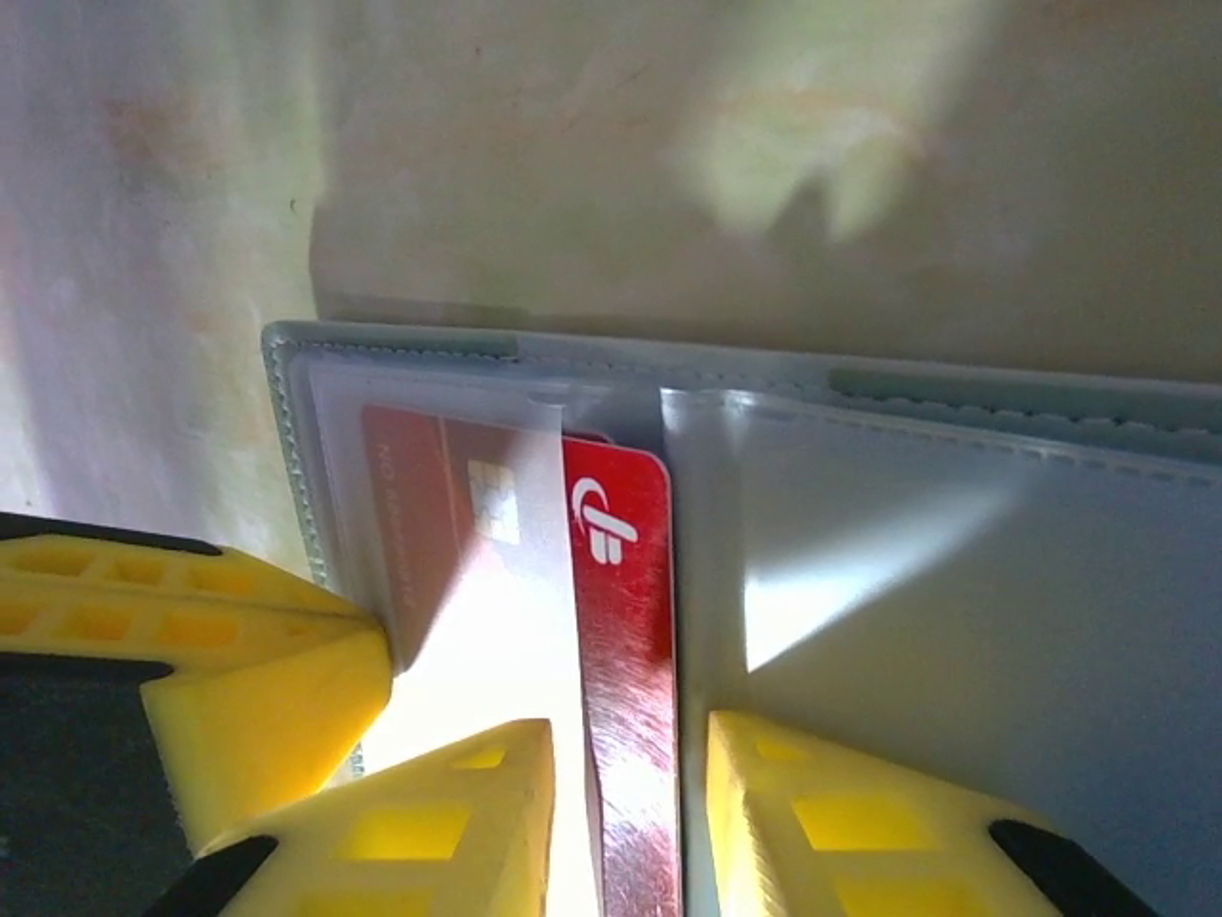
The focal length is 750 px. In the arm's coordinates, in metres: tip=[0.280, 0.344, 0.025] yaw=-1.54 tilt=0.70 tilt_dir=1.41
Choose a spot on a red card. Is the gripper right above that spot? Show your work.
Red card: pixel (617, 486)
Where the gripper would land: (648, 735)
Gap right in the picture ≈ -0.002 m
Gap up in the picture ≈ 0.034 m
Picture right, in the arm's axes = (cos(yaw), sin(yaw)) = (cos(-1.54), sin(-1.54)) = (0.031, -1.000)
Picture up, in the arm's axes = (-sin(yaw), cos(yaw)) = (1.000, 0.031)
Move = gap right × picture right + gap up × picture up = -0.002 × (0.031, -1.000) + 0.034 × (1.000, 0.031) = (0.034, 0.003) m
New position = tip + move = (0.280, 0.344) + (0.034, 0.003) = (0.314, 0.347) m
Distance to move = √(0.034² + 0.003²) = 0.034 m
Lined up (within 0.02 m)? 0.034 ≥ 0.02, so no
